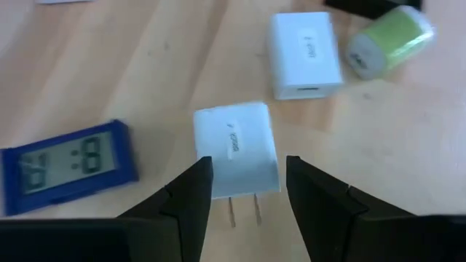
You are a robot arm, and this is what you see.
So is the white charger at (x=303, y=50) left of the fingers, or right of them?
right
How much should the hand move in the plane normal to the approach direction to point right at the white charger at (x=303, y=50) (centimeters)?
It's 2.9 cm right and 5.0 cm up in the gripper's frame.
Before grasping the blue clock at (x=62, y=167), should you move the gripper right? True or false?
false
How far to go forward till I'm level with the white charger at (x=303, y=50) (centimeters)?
Estimated 4.3 cm.
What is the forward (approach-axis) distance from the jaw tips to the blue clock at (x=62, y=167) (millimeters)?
Estimated 13 mm.
